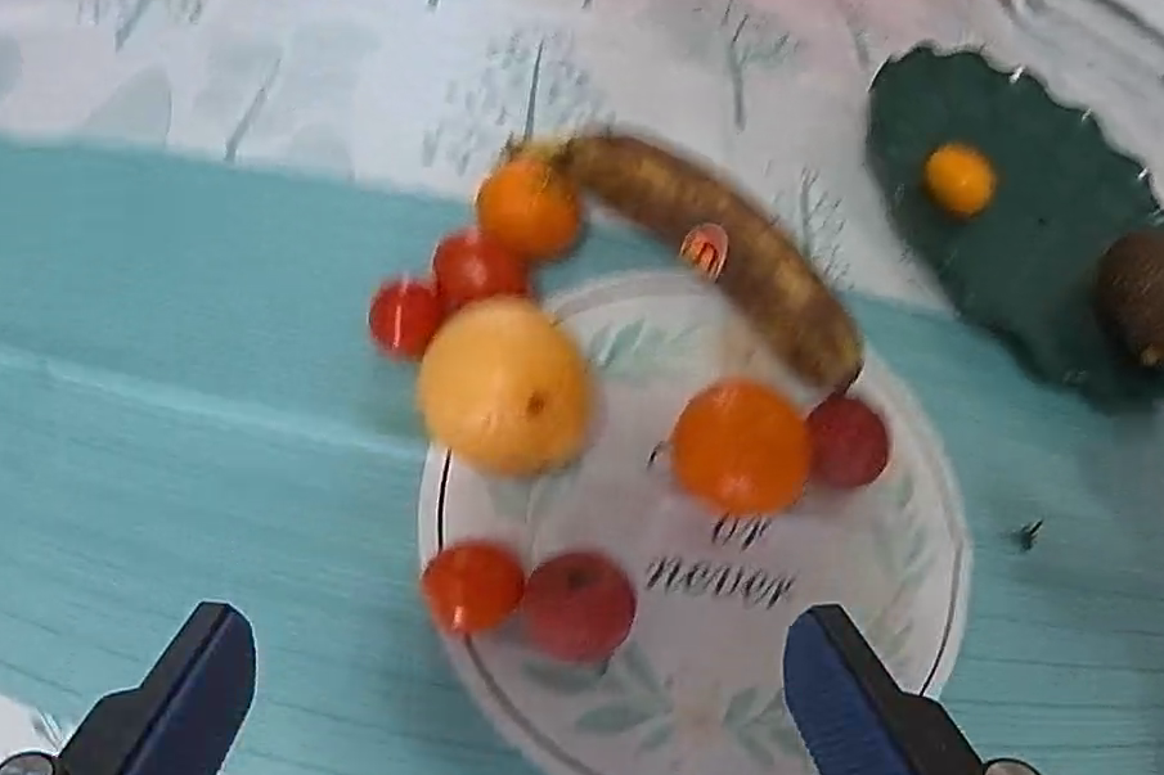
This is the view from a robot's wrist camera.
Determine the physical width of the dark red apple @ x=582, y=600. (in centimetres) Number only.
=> 3.3
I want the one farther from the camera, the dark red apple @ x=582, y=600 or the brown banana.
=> brown banana
